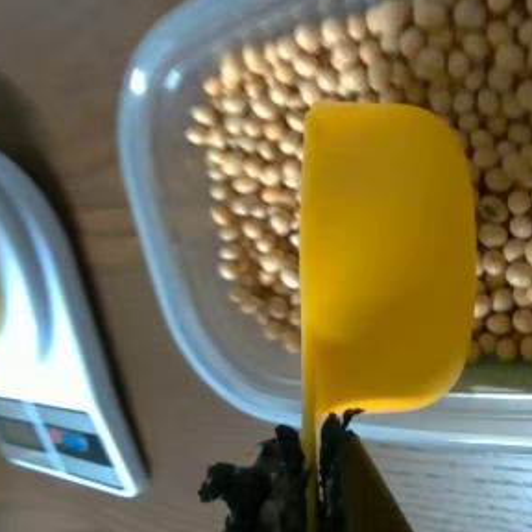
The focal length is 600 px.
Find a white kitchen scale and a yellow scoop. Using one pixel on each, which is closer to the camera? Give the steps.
White kitchen scale: at (39, 375), depth ≈ 35.5 cm
Yellow scoop: at (388, 253), depth ≈ 10.8 cm
Depths: 10.8 < 35.5
Answer: yellow scoop
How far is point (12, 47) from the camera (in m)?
0.32
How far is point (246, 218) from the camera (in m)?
0.19
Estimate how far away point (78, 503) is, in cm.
42.7
